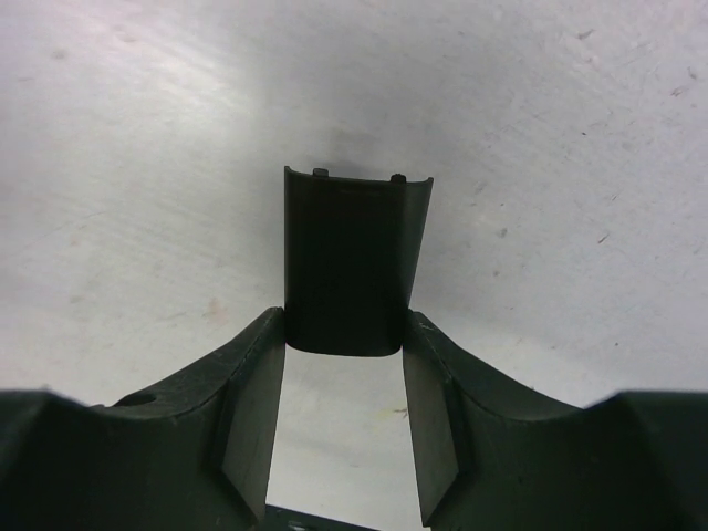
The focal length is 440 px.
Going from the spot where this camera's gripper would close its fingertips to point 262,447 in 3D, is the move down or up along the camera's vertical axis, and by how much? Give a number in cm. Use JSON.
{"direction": "down", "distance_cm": 2.7}

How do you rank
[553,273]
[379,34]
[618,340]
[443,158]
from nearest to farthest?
[379,34], [443,158], [553,273], [618,340]

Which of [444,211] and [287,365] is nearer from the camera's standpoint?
[444,211]

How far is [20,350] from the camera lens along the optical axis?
0.586 feet

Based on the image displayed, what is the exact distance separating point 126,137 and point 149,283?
5.6cm

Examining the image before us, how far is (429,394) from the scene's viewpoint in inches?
3.89

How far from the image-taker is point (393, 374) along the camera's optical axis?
7.65 inches

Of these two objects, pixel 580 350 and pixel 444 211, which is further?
pixel 580 350

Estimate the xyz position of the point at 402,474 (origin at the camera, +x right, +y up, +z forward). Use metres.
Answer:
(0.028, -0.115, 0.238)

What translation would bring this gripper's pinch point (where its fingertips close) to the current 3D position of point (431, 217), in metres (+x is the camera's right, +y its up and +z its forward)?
(0.031, 0.035, 0.003)

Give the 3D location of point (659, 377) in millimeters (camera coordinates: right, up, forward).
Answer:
(145, -54, 203)

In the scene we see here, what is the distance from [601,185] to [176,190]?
0.14m

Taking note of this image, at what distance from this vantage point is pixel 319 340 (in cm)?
14.0

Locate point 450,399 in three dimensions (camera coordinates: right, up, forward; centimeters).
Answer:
(1.8, -2.5, 7.9)

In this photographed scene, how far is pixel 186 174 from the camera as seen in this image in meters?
0.14

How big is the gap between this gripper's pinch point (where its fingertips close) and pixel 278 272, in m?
0.03

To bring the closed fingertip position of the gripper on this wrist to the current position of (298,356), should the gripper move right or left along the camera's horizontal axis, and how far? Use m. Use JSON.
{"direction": "left", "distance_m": 0.020}

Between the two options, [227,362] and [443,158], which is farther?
[443,158]

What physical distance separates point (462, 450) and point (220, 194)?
4.32 inches

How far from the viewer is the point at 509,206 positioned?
15.1 centimetres

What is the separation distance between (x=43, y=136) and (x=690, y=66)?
19.6 centimetres

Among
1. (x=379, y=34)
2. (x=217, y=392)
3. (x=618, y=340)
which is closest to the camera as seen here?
(x=217, y=392)

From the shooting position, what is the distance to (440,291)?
17.0 cm

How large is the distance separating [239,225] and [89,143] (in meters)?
0.05

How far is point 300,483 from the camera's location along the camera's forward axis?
23.9 cm

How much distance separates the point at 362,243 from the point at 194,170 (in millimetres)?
61

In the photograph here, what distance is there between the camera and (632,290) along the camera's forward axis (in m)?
0.17
